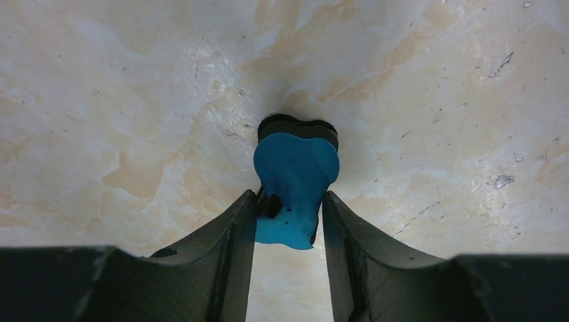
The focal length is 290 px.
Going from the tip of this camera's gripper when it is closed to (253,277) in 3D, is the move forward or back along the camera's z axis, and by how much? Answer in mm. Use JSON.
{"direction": "forward", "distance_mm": 67}

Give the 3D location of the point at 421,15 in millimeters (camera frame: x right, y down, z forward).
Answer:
(50, -55, 109)

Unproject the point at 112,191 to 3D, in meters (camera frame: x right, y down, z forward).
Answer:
(-0.108, 0.019, 0.176)

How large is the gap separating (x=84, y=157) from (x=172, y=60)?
0.085 meters

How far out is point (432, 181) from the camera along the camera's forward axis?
0.502ft

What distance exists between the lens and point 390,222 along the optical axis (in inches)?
6.78

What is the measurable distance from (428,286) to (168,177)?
6.06 inches

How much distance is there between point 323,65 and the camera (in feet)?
0.403

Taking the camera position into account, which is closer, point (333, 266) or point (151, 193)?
point (333, 266)

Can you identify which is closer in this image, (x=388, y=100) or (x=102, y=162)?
(x=388, y=100)

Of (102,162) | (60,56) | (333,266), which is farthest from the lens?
(102,162)

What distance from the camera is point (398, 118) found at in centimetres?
13.4

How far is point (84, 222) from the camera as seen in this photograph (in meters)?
0.195

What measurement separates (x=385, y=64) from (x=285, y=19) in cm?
4.5

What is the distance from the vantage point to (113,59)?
12.8 centimetres

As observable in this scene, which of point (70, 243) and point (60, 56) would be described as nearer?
point (60, 56)

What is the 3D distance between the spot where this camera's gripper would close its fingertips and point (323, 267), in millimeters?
81

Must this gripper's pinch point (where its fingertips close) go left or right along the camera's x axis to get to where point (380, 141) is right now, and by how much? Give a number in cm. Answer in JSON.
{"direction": "right", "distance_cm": 4.4}

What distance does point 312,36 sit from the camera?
0.382 feet

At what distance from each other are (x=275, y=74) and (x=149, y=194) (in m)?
0.109

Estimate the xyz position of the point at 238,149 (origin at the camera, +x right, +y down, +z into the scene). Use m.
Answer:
(-0.026, -0.006, 0.151)

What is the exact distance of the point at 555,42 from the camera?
0.363 ft

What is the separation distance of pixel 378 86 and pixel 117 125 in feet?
0.426

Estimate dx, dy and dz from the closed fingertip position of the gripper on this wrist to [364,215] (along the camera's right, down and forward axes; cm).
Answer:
(4.4, 1.2, 2.1)

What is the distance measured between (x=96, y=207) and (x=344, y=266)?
0.174 meters

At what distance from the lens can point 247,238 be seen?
0.357ft

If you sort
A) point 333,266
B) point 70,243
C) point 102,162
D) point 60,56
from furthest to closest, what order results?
point 70,243, point 102,162, point 60,56, point 333,266
